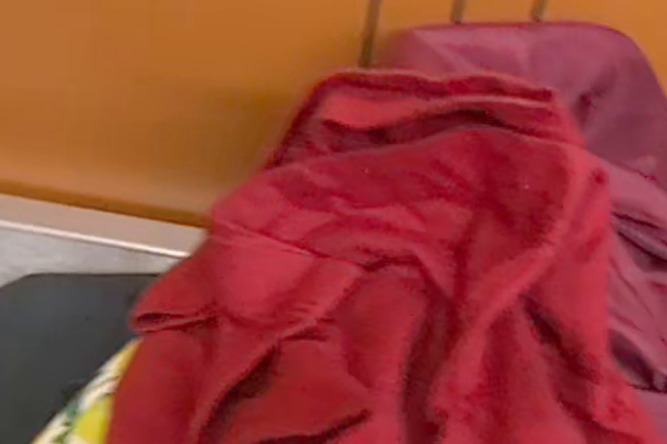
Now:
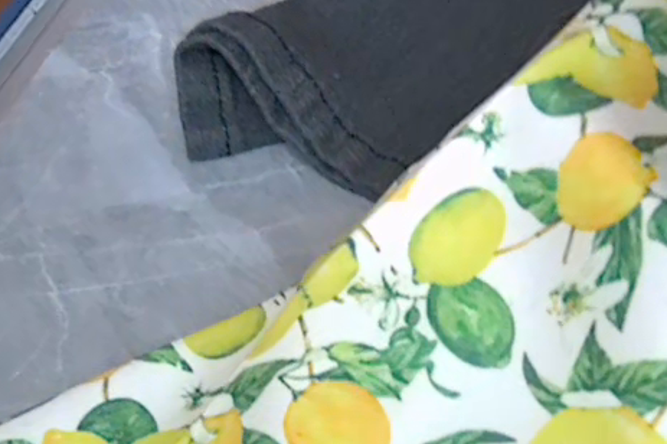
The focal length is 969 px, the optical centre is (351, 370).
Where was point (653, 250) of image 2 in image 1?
out of view
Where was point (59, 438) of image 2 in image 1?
out of view
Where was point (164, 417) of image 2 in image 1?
out of view
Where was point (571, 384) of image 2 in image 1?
out of view
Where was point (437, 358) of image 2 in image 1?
out of view
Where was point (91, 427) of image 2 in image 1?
out of view
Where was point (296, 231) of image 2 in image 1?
out of view
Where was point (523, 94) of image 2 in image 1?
out of view
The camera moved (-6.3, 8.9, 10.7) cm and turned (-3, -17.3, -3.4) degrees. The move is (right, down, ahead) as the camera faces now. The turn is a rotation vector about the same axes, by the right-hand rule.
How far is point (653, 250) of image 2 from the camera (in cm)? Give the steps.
Match in image 1: out of view, so can't triangulate
Depth ≈ 19.5 cm
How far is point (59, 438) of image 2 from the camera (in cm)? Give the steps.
Match in image 1: out of view, so can't triangulate
Depth ≈ 24.1 cm
